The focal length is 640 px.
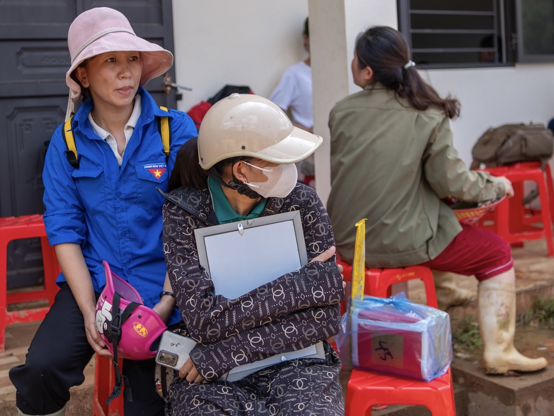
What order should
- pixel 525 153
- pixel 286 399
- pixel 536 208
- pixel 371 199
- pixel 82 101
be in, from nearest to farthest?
pixel 286 399
pixel 82 101
pixel 371 199
pixel 525 153
pixel 536 208

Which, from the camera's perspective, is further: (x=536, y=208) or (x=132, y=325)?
(x=536, y=208)

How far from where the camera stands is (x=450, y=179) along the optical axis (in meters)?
2.96

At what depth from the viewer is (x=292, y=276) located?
6.60 ft

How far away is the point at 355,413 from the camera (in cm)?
235

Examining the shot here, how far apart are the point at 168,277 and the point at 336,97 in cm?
192

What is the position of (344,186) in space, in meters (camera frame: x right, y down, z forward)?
(0.33, -0.10, 3.14)

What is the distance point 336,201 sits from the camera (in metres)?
3.19

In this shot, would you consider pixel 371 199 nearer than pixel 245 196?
No

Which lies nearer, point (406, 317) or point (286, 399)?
point (286, 399)

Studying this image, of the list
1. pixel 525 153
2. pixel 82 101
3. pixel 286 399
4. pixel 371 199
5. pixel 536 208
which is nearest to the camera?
pixel 286 399

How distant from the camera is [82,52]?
220 centimetres

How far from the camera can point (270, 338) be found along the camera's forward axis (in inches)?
77.2

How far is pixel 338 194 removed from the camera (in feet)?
10.4

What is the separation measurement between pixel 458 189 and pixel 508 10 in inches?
159

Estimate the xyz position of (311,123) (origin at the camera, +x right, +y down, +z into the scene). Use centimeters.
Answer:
(28, -70, 529)

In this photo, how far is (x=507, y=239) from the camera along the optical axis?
15.6ft

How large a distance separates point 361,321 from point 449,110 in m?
1.14

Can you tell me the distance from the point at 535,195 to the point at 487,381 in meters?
2.87

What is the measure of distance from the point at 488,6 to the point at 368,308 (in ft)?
16.0

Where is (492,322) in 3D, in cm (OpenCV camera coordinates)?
(102, 54, 308)

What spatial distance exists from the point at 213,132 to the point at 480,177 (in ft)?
5.29

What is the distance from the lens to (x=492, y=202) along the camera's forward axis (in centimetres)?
316
